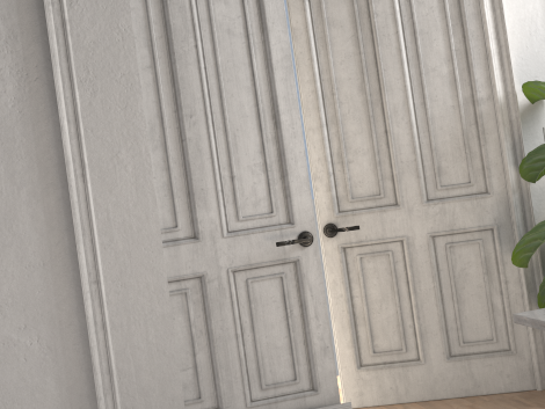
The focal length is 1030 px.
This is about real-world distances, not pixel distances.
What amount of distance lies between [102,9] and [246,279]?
5.00 feet

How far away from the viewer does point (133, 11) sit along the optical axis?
5109 mm

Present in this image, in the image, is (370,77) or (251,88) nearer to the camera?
(251,88)

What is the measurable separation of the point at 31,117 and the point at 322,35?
1673mm

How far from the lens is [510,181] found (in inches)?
215

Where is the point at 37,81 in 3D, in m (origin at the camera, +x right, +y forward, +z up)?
(-1.13, 4.98, 0.60)

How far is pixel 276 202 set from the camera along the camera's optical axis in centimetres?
526

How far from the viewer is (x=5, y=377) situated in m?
4.95

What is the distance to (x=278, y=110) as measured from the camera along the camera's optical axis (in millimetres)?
5240

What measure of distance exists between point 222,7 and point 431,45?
3.89ft

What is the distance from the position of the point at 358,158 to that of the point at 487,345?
1229 mm

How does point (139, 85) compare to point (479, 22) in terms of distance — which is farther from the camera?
point (479, 22)

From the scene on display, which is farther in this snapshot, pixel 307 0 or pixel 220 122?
pixel 307 0

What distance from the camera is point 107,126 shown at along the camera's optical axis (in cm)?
505

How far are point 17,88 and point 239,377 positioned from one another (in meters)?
1.79

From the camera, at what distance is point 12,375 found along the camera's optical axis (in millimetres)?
4959

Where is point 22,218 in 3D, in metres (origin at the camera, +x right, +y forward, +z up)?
(-1.19, 4.97, -0.06)

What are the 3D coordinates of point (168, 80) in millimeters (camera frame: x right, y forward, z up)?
(-520, 5147, 623)

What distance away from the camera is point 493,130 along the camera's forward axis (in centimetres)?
548

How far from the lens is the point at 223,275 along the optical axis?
204 inches

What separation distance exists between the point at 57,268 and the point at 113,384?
62cm
